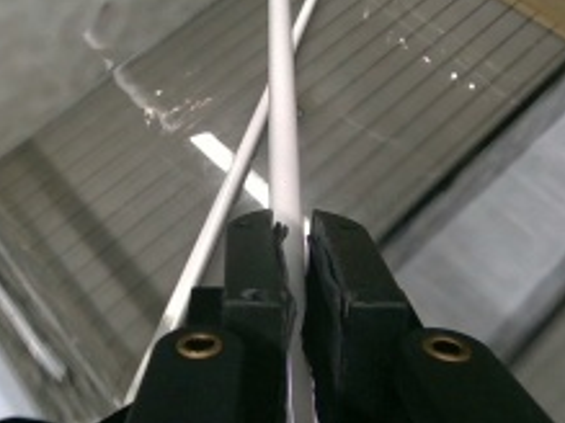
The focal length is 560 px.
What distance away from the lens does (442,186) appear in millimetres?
225

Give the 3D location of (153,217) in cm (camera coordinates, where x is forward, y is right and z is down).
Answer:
(22.1, -5.2, 0.3)

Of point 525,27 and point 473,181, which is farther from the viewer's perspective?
point 525,27

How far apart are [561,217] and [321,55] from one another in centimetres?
11.8

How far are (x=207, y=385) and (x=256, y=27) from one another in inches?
8.78

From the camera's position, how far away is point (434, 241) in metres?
0.22

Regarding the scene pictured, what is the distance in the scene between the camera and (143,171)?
22.9cm

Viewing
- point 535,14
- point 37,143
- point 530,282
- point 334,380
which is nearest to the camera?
point 334,380

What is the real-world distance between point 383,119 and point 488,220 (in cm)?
5.8

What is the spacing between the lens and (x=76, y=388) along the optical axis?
194 millimetres

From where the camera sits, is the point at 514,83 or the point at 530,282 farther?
the point at 514,83

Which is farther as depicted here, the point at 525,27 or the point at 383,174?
the point at 525,27

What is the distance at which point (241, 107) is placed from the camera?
0.791 ft

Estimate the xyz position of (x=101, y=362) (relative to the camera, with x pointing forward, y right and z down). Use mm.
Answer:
(198, -66, 55)

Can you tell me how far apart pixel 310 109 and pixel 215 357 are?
0.610ft

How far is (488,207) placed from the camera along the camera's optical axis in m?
0.22

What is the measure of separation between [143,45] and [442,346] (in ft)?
0.71

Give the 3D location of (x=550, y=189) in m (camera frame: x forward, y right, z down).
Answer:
(0.225, 0.103, -0.008)

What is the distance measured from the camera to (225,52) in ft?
0.83

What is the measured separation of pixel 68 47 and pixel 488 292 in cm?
18.8

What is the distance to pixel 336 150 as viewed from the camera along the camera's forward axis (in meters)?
0.23

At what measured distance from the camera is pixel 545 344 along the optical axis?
0.659ft

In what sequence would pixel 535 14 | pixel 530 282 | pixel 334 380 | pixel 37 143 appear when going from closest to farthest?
pixel 334 380
pixel 530 282
pixel 37 143
pixel 535 14
